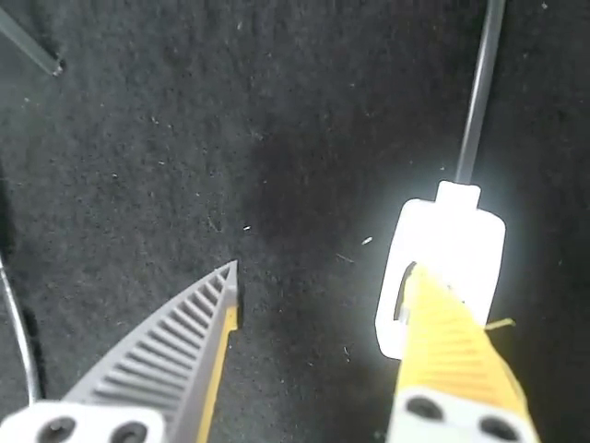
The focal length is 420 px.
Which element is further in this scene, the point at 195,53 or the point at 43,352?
the point at 43,352

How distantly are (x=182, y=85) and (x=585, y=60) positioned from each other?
12.0cm

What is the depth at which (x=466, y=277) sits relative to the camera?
0.133 metres

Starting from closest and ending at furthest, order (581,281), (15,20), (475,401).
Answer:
(475,401)
(15,20)
(581,281)

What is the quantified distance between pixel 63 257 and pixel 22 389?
0.055m

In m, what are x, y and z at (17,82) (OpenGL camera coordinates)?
(-0.080, 0.040, -0.126)

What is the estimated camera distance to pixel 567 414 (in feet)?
0.510

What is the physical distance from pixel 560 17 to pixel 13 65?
0.161 metres

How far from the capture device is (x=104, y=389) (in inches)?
3.19

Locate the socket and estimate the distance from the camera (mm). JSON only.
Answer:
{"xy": [452, 245], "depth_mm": 133}

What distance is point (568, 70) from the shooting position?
4.91 inches

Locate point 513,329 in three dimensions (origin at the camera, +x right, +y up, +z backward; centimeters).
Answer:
(8.0, -3.9, -14.7)

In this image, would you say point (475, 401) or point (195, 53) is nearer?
point (475, 401)

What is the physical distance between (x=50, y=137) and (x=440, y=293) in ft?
0.406

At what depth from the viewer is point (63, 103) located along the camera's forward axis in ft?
0.419

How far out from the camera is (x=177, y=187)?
134mm

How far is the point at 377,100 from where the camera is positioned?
0.418 feet

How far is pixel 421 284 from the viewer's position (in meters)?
0.118
